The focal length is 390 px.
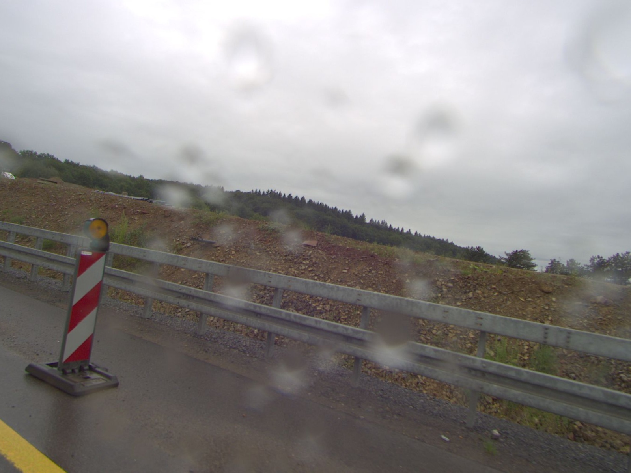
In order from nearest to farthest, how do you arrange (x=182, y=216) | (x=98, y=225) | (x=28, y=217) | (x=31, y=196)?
1. (x=182, y=216)
2. (x=98, y=225)
3. (x=28, y=217)
4. (x=31, y=196)

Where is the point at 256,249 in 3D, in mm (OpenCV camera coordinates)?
(-2145, 474, 14277)

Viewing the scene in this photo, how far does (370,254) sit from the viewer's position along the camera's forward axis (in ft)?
43.0

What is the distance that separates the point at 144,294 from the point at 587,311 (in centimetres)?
963

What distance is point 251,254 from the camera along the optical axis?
13991mm

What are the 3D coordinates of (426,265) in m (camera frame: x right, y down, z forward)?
(3.52, 0.89, 12.29)

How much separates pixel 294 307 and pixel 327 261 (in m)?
2.26

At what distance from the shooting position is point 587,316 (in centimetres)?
899

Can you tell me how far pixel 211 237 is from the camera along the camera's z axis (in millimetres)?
15811

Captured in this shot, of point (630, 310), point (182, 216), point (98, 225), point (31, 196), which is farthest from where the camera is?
point (31, 196)

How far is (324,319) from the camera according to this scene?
10.6m

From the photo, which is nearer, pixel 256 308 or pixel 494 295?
pixel 494 295

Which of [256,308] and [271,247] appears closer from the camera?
[256,308]

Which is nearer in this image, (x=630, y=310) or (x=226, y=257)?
(x=630, y=310)

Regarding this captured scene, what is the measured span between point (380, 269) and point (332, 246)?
2429 mm

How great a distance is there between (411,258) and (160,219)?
485 inches

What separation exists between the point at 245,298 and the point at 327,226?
4.42 metres

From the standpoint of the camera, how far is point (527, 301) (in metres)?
9.83

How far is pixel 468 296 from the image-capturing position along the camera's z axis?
1055 centimetres

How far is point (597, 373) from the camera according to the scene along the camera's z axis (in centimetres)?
732

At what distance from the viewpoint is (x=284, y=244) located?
577 inches

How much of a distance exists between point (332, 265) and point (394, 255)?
7.36ft

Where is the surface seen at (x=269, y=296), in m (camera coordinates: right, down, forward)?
(-1.37, 1.74, 11.65)
